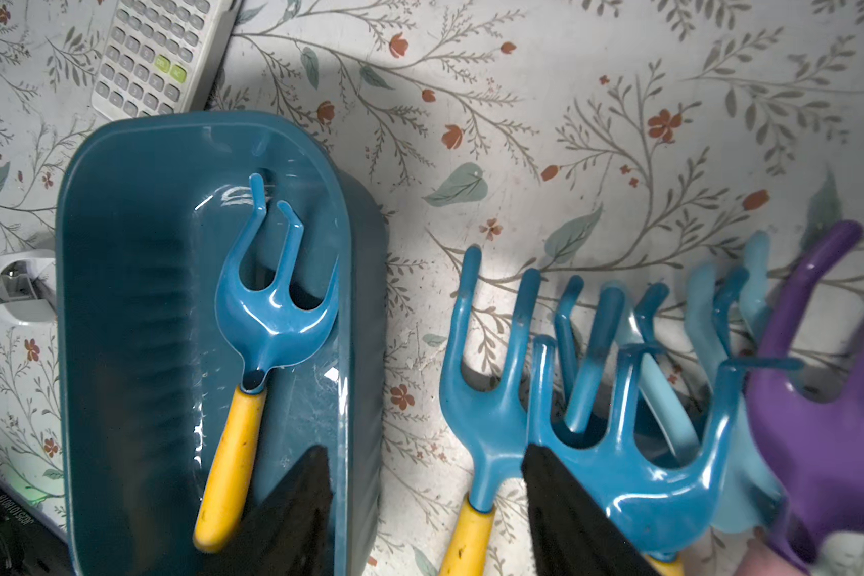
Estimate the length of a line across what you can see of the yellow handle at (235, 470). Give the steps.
Physical span ≈ 2.3 cm
Edges: (212, 465), (251, 475)
Apparent span = √((251 − 212)² + (475 − 465)²) = 40 px
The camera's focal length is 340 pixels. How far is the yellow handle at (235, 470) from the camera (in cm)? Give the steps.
Distance from the camera = focal length × physical span ÷ apparent span = 340 × 2.3 ÷ 40 = 19.5 cm
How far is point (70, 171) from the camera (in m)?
0.166
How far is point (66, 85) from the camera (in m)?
0.256
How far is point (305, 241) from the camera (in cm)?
20.5
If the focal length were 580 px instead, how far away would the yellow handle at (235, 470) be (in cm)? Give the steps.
Distance from the camera = focal length × physical span ÷ apparent span = 580 × 2.3 ÷ 40 = 33.4 cm
